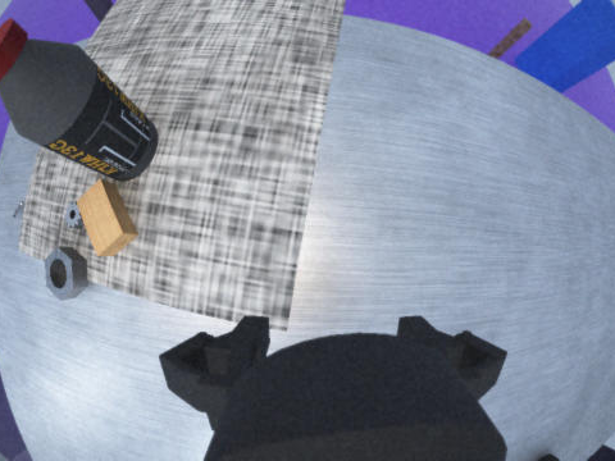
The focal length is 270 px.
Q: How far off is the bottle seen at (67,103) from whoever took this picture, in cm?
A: Its depth is about 8.3 cm.
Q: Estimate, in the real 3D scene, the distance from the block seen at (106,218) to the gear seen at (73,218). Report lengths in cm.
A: It comes to 5.5 cm.
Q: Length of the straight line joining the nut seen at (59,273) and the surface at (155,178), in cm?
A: That's roughly 12.6 cm.
